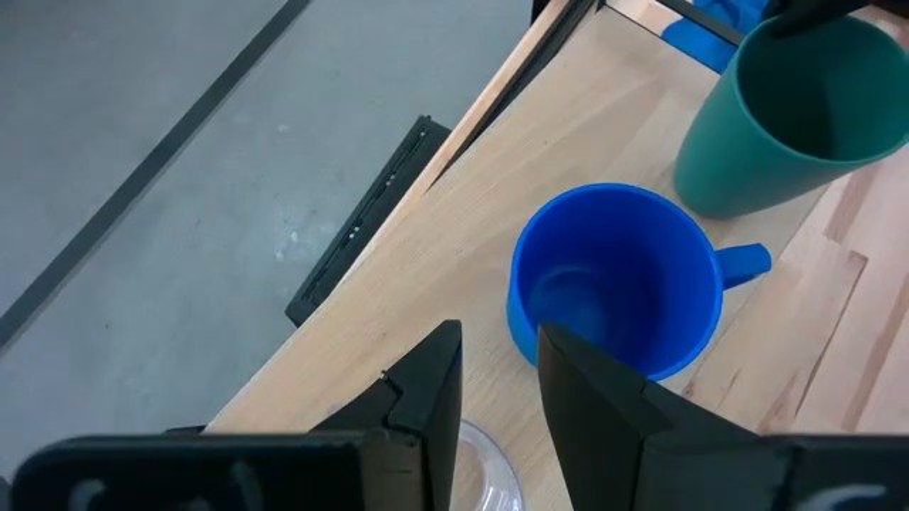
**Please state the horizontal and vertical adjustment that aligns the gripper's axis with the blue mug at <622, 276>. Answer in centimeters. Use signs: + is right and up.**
[+8, -4]

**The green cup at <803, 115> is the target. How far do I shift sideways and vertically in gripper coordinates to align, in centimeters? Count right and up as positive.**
[+18, +4]

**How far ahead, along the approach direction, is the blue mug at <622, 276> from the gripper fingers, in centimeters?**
14

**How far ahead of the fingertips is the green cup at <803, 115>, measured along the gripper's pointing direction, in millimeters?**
163

